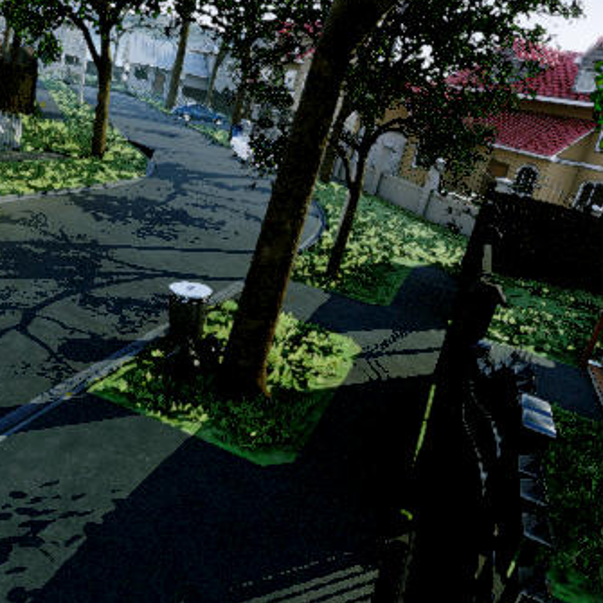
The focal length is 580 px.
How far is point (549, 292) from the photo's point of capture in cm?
1700

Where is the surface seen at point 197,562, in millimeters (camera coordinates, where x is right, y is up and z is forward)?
(-949, -2257, 5184)

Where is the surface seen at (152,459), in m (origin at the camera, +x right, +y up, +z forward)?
(-1.66, -1.70, 6.27)

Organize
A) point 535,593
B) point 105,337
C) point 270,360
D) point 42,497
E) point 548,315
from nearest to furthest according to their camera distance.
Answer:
1. point 535,593
2. point 42,497
3. point 105,337
4. point 270,360
5. point 548,315

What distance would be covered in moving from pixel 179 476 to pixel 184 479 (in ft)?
0.25

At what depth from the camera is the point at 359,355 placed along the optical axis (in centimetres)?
1024

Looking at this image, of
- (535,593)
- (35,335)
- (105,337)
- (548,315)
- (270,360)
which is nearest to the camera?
(535,593)

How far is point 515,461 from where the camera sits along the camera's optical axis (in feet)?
8.22

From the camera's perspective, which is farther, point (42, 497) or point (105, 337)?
point (105, 337)

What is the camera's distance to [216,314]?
34.8ft

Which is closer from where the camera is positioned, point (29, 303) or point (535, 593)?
point (535, 593)

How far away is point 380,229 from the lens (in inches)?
840

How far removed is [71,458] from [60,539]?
113cm

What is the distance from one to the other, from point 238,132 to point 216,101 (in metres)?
28.3

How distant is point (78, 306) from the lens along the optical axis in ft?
30.6

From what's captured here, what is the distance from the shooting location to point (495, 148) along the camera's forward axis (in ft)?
109

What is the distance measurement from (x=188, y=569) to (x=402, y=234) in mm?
17632

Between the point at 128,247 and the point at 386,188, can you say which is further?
the point at 386,188

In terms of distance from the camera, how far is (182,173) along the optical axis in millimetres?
22990

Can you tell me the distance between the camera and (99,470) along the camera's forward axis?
5903 millimetres

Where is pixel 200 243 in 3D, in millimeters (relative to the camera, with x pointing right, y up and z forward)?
(-2628, 1503, 14419)

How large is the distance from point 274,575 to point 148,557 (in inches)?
44.0

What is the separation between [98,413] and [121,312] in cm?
304
